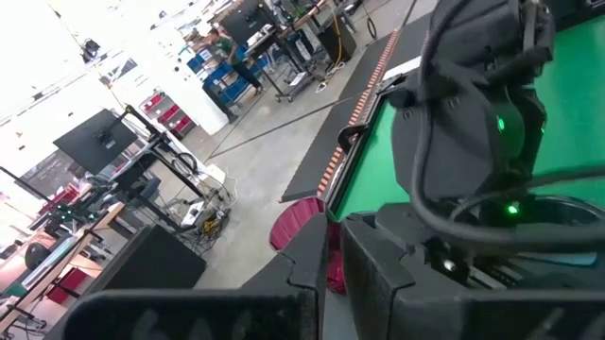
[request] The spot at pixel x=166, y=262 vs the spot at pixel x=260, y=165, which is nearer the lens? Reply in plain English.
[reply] Of the spot at pixel x=166, y=262 and the spot at pixel x=260, y=165, the shallower in depth is the spot at pixel x=166, y=262.
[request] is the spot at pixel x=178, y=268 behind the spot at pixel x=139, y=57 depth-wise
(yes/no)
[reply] no
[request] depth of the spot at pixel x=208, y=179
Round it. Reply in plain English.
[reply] Measured from the camera, the spot at pixel x=208, y=179 is 352 cm away.
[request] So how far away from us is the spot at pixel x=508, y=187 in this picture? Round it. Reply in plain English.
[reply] The distance between the lens and the spot at pixel x=508, y=187 is 22 cm.
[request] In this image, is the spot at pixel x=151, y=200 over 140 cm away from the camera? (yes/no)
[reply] yes
